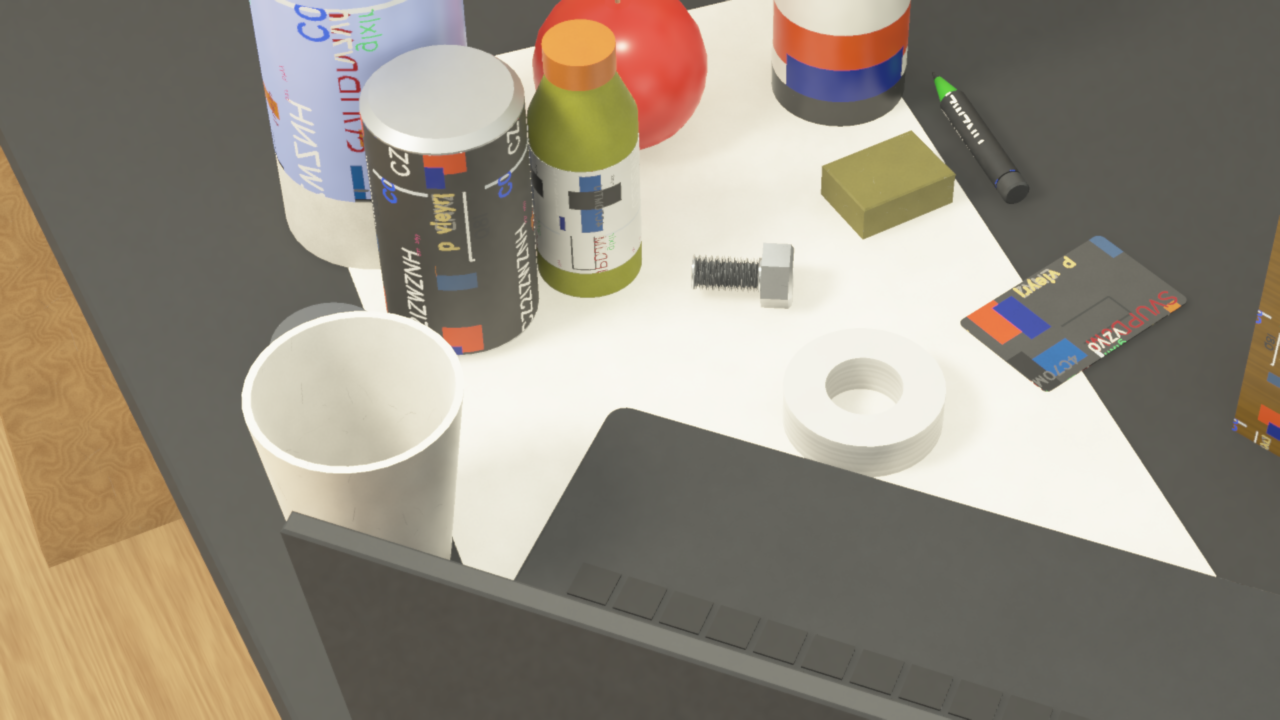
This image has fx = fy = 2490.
[request] depth of the cup seen at [359, 418]
Tell me briefly.
[reply] It's about 97.1 centimetres away.
[request] depth of the surface at [563, 498]
Tell me briefly.
[reply] It's about 98.4 centimetres away.
[request] depth of the marker seen at [981, 142]
Tell me briefly.
[reply] It's about 112.8 centimetres away.
[request] depth of the card seen at [1072, 313]
Tell me briefly.
[reply] It's about 106.5 centimetres away.
[request] depth of the can seen at [452, 194]
Tell me briefly.
[reply] It's about 98.4 centimetres away.
[request] depth of the surface at [594, 284]
Tell me briefly.
[reply] It's about 107.3 centimetres away.
[request] Assess if the surface at [221, 653] is at a larger distance from the camera than the surface at [651, 245]. (Y/N)
[reply] Y
